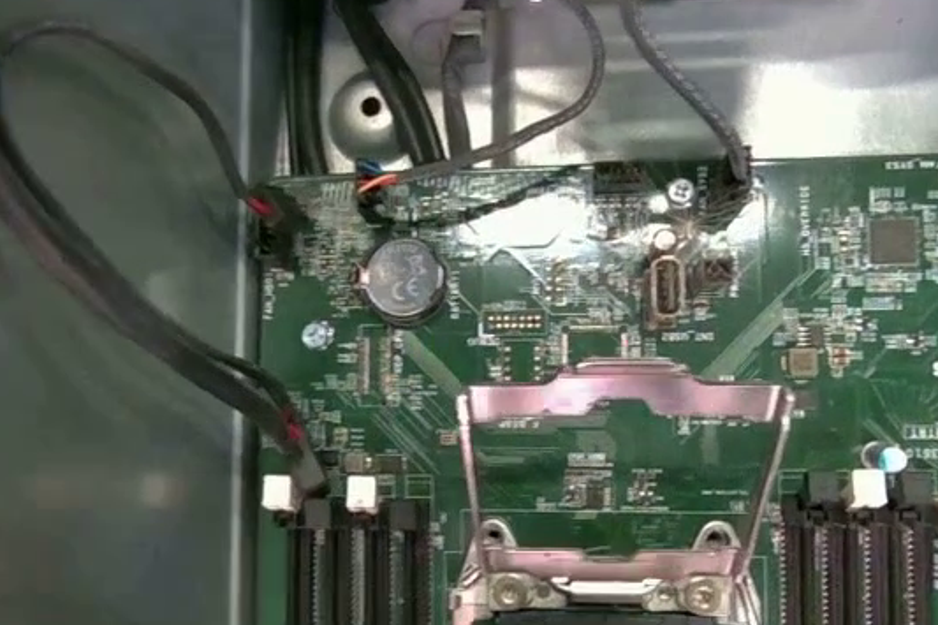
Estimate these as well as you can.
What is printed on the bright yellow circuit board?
The circuit board is green rather than yellow, and it bears small white printed markings.
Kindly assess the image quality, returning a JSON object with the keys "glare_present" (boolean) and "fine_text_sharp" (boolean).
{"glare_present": true, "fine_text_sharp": false}
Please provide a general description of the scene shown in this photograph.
The photograph shows a printed circuit board mounted inside a metal enclosure, viewed from above. A raised metal frame belonging to a processor socket stands near the lower centre, with banks of memory slots on either side. Several dark cables run across the upper and left portions of the scene, some of them connecting to the board.
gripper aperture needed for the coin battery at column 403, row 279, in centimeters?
2.3 cm
